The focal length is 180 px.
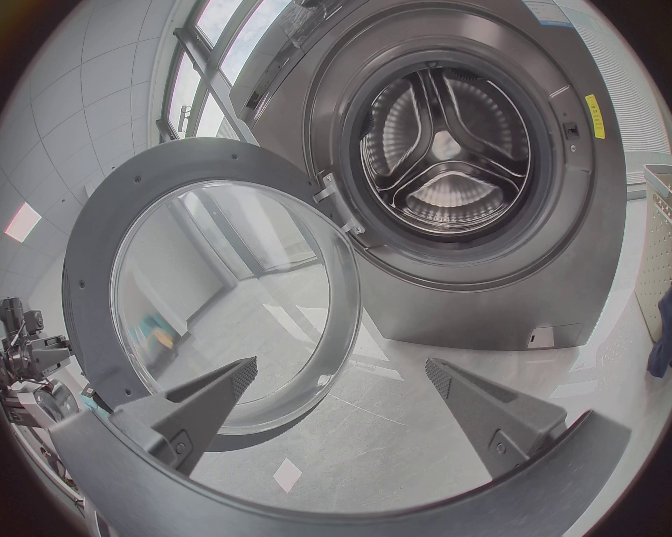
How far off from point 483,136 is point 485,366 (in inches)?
22.09

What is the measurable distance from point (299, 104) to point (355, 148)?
125mm

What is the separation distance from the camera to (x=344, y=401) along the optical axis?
483mm

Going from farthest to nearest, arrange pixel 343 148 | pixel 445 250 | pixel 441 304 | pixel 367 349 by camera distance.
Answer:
pixel 367 349 > pixel 441 304 > pixel 445 250 > pixel 343 148

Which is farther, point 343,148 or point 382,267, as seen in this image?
point 382,267

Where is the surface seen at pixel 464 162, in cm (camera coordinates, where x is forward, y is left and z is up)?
(36.5, -32.7, 26.9)

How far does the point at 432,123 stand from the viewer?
13.58 inches

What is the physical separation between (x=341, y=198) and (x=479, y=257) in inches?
10.24

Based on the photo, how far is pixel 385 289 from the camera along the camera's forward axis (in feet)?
1.377

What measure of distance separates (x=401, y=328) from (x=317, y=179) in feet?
1.436

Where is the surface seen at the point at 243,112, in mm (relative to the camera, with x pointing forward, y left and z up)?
(284, 197, 330)

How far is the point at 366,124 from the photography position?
239 mm

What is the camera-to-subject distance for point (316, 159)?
1.000ft

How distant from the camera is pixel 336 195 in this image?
32.8 centimetres

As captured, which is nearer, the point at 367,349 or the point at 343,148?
the point at 343,148

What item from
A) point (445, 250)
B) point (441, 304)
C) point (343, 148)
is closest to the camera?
point (343, 148)

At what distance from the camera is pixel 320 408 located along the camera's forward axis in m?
0.496

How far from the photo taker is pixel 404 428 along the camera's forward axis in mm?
334

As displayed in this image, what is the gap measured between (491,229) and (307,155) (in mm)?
352

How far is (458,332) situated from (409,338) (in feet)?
0.510

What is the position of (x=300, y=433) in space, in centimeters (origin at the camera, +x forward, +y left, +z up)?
(44.2, 11.3, -51.7)

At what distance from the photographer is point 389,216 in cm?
35.5

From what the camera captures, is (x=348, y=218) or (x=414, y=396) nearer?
(x=348, y=218)
